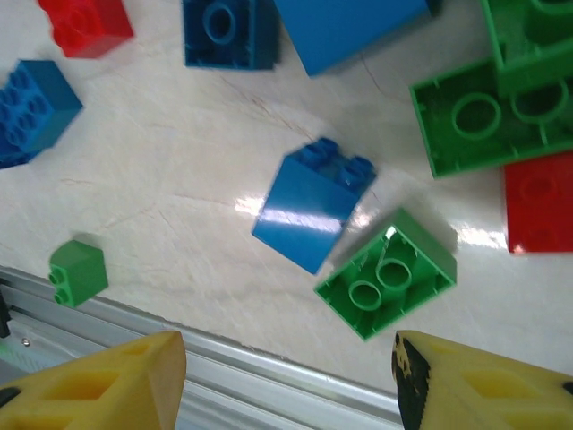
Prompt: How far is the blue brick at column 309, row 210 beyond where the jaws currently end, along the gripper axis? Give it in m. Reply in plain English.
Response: To be level with the blue brick at column 309, row 210, the gripper must still advance 0.050 m.

